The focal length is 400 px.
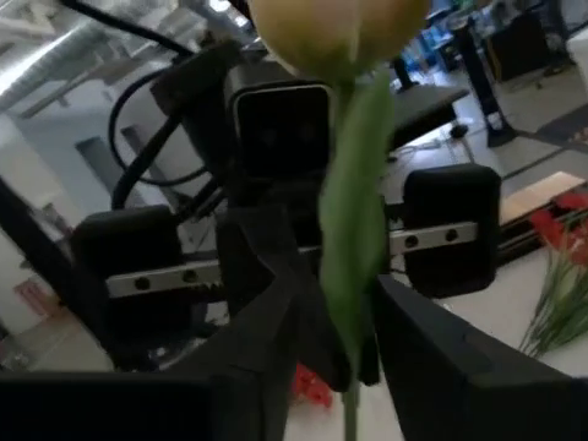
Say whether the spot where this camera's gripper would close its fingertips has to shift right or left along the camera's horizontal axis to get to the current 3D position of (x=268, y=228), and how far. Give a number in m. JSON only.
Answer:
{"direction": "left", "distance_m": 0.022}

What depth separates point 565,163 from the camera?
7.725 feet

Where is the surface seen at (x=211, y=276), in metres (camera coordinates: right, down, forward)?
(-0.037, 0.025, 0.178)

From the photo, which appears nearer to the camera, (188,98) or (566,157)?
(188,98)

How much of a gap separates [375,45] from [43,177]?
574.1cm

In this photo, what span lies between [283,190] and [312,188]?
0.014 meters

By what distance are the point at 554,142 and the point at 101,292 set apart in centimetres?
311.3

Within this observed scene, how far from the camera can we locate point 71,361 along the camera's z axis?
3.471 meters

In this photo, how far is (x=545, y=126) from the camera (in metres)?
2.911

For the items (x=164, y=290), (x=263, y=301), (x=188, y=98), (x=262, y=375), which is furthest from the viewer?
(x=188, y=98)

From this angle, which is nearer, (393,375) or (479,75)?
(393,375)

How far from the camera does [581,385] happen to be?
0.039 metres

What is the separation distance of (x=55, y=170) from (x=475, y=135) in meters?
4.817

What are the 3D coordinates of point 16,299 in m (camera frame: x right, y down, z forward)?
(-3.427, 0.978, 4.906)

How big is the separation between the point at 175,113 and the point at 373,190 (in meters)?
0.167

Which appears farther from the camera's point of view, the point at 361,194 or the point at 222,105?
the point at 222,105

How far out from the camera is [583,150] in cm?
237.4

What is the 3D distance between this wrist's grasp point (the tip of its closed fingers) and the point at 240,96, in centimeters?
10.8

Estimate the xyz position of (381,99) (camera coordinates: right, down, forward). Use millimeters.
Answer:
(22, -30, 99)

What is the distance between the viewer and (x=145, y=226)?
0.595 ft

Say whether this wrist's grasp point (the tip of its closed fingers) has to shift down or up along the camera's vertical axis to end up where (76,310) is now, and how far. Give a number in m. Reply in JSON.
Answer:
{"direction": "down", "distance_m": 0.110}

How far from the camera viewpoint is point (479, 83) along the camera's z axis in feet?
10.311

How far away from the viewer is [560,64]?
3.898 metres

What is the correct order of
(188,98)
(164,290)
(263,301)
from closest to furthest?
(263,301)
(164,290)
(188,98)

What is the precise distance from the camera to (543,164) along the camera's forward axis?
2.466 m

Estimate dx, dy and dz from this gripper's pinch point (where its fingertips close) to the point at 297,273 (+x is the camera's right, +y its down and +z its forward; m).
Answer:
(-0.011, -0.002, 0.019)
